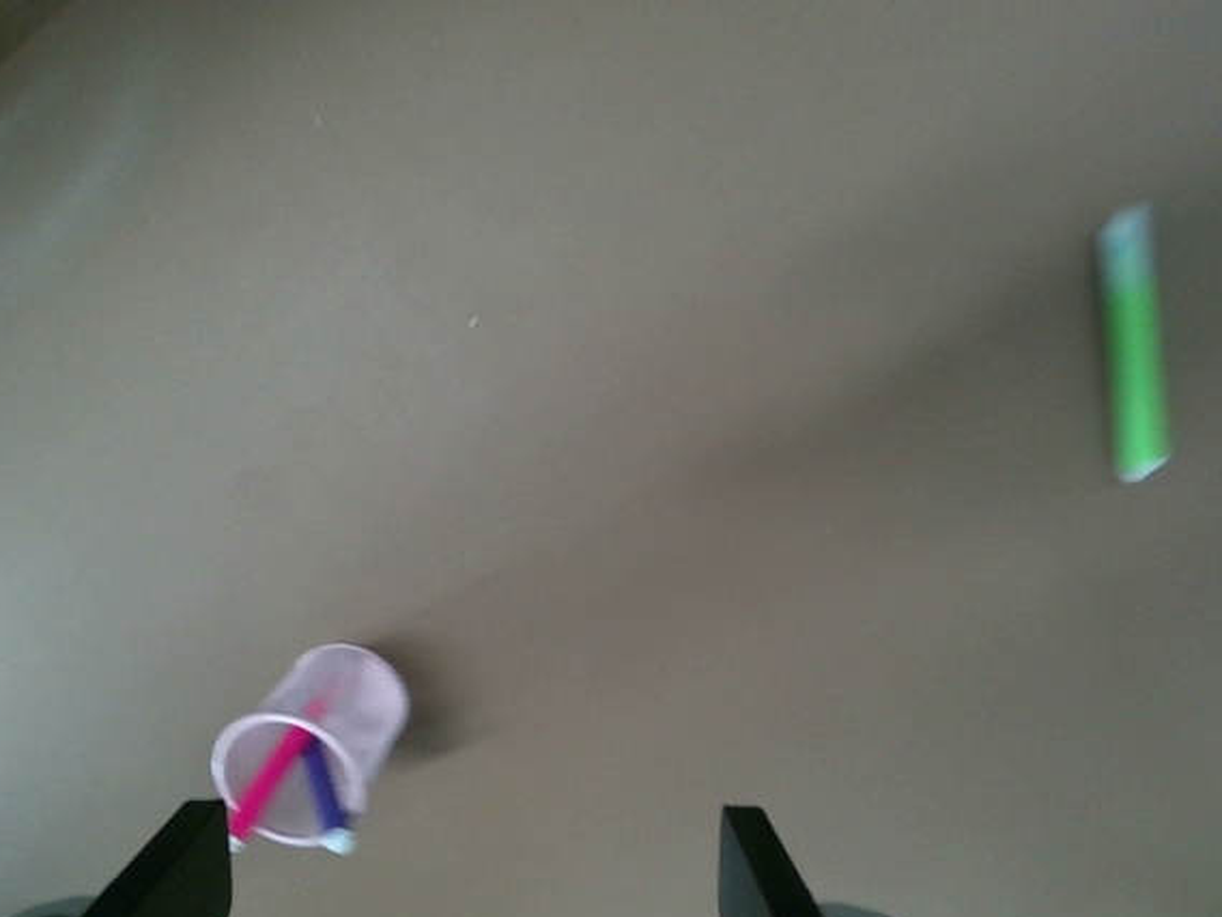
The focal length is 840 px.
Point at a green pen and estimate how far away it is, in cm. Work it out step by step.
Location: (1124, 242)
Edges: (1123, 208), (1144, 479)
Apparent span = √((1144 − 1123)² + (479 − 208)²) = 272 px
Real span ≈ 13.8 cm
Distance = focal length × real span / apparent span = 840 × 13.8 / 272 = 42.6 cm
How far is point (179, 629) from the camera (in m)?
0.583
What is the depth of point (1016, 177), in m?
0.409
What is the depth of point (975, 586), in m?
0.478
